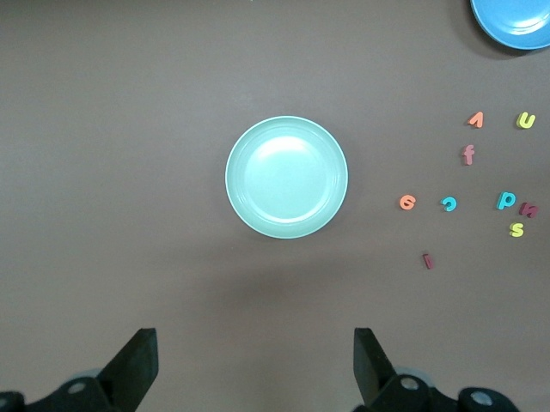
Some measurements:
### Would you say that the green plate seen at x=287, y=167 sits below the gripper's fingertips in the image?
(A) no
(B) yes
(A) no

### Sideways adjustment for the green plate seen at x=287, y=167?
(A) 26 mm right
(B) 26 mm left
(A) 26 mm right

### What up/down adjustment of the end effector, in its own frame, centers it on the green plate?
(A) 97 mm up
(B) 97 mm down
(A) 97 mm up

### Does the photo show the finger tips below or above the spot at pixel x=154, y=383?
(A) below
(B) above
(B) above

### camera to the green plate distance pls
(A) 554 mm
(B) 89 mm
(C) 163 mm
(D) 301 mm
(A) 554 mm

